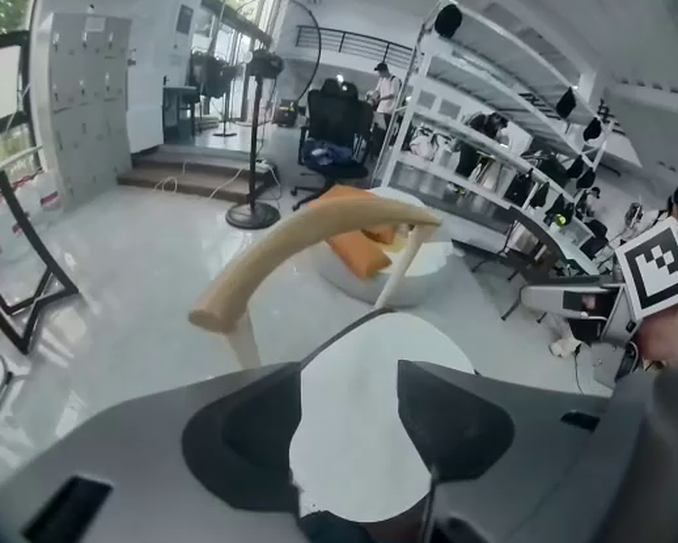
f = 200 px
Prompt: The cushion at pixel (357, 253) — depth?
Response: about 90.9 centimetres

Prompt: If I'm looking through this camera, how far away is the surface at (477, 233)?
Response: about 194.6 centimetres

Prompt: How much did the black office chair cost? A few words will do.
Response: Can't tell from a photo.

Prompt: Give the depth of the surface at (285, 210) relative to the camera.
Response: about 167.3 centimetres

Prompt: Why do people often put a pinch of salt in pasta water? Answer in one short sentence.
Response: It seasons the pasta as it cooks.

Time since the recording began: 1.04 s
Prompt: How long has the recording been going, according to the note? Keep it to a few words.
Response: 1.04 s

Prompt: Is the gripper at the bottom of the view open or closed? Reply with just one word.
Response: Open

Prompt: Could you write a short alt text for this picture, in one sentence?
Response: A wide-angle view of a bright workspace with lockers, a black office chair, metal racks and a curved wooden bar in front.

